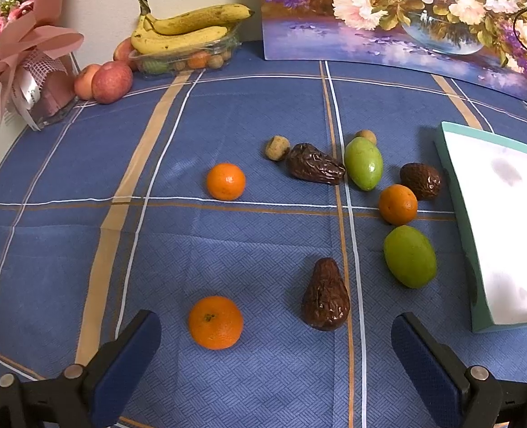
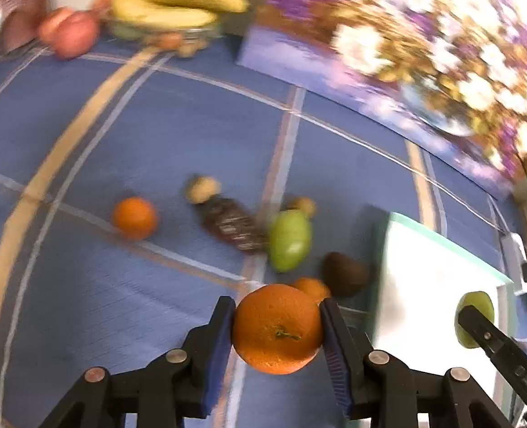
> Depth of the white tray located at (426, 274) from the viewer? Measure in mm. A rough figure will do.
roughly 280 mm
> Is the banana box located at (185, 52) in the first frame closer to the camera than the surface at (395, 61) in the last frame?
no
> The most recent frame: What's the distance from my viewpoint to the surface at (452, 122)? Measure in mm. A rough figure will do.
roughly 357 mm
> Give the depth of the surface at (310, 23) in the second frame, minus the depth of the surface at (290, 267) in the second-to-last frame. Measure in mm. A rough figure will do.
86 mm
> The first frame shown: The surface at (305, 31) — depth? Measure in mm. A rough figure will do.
roughly 365 mm
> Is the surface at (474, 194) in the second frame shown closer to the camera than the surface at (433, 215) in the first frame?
no
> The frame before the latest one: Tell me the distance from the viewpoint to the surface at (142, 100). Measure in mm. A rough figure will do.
roughly 377 mm
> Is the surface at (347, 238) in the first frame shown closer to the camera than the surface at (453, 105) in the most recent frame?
yes
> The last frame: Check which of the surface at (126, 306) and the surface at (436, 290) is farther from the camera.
the surface at (436, 290)
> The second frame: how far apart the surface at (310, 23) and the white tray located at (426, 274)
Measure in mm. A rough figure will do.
roughly 350 mm
